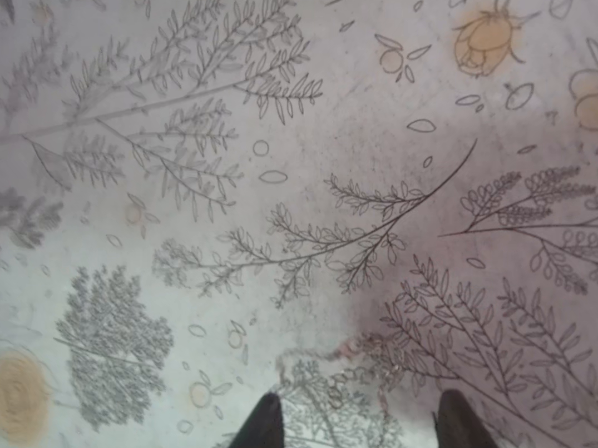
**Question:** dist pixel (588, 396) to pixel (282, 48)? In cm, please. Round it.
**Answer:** 15 cm

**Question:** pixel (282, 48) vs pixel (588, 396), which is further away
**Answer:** Pixel (282, 48)

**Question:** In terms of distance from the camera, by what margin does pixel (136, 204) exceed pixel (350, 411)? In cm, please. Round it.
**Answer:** 3 cm

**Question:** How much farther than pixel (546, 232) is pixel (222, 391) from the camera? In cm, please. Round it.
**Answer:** 4 cm

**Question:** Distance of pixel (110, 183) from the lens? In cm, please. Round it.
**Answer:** 16 cm

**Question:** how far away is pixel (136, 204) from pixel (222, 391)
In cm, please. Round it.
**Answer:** 8 cm

